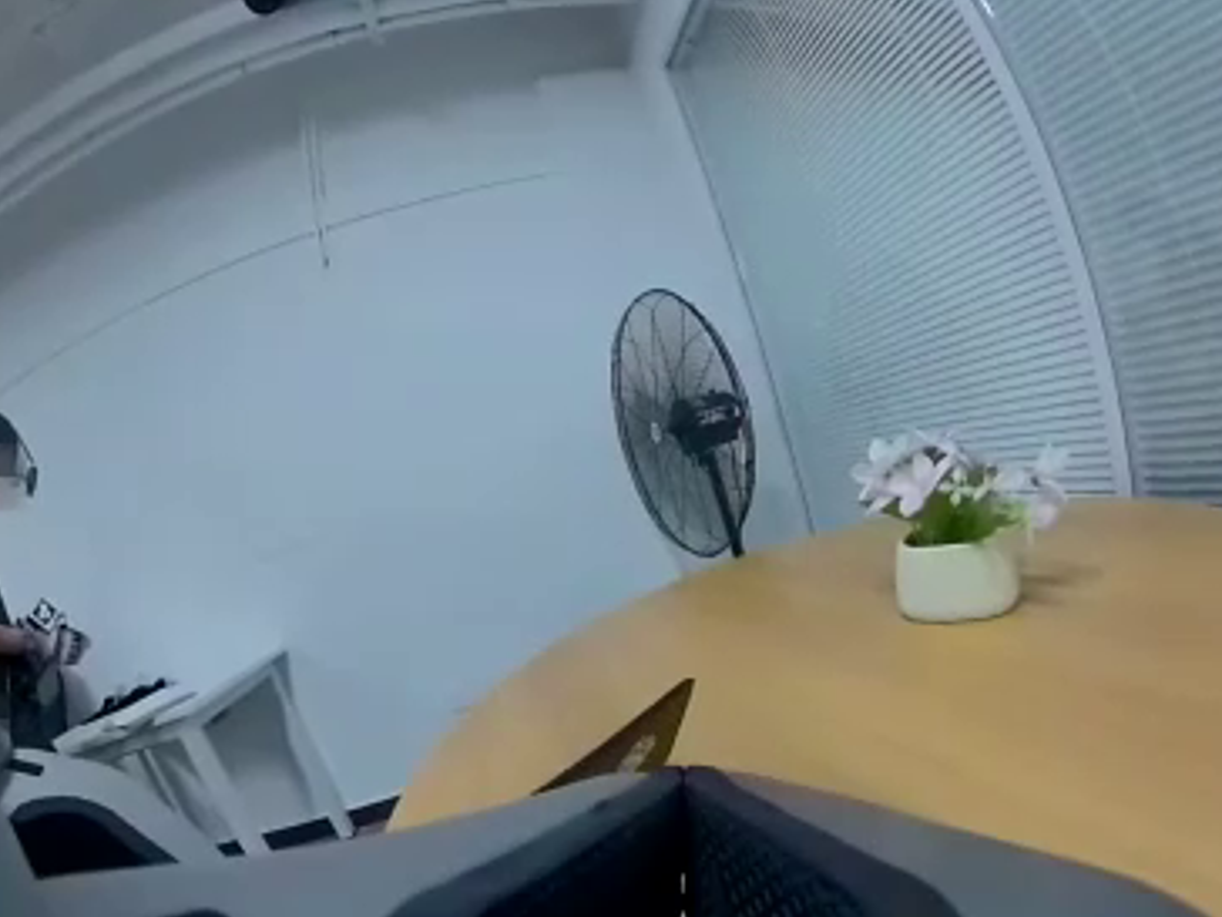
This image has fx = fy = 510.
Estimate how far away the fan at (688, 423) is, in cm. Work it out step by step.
True size ≈ 39.0 cm
Edges: (621, 433), (751, 415)
Size in pixels = √((751 − 621)² + (433 − 415)²) = 131 px
Distance = focal length × true size ÷ size in pixels = 510 × 39.0 ÷ 131 = 151.8 cm
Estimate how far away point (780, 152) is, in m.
1.22
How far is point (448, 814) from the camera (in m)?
0.37
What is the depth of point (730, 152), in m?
1.43
